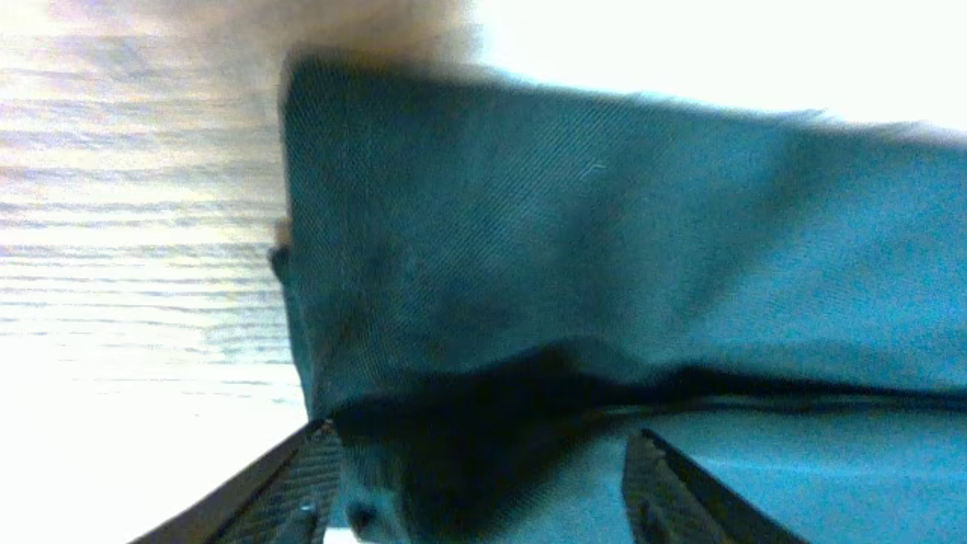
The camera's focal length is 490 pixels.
Operator: Compute the left/right, up/down and forward/back components of the move to the garment at (571, 256), in the hand frame.
Robot: Right: 2.3 cm; up: 2.0 cm; forward: 4.5 cm.
